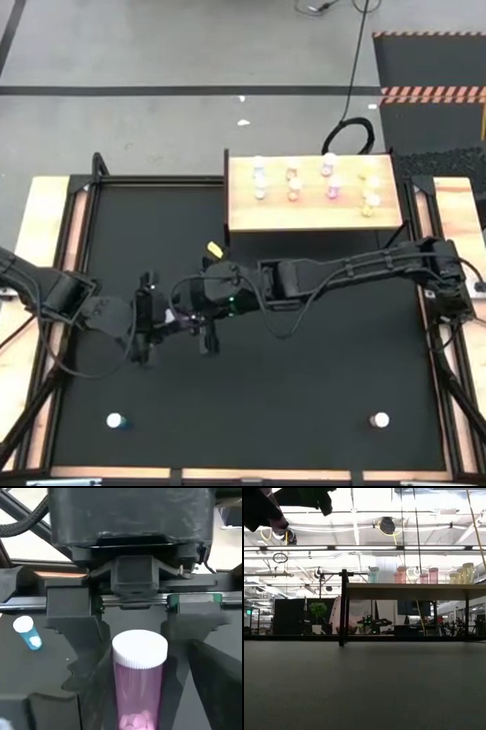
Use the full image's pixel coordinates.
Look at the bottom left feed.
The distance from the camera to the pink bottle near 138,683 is 4in.
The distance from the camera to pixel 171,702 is 4in.
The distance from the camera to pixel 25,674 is 13in.
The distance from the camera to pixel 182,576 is 5in.
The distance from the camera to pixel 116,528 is 3in.
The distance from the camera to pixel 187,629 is 4in.
